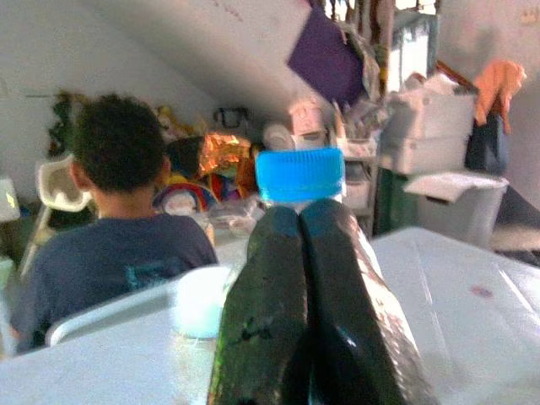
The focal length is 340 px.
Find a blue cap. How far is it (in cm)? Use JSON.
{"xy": [291, 176], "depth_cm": 9.8}
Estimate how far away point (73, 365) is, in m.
0.302
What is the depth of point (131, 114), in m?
0.666
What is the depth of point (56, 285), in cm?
56.8
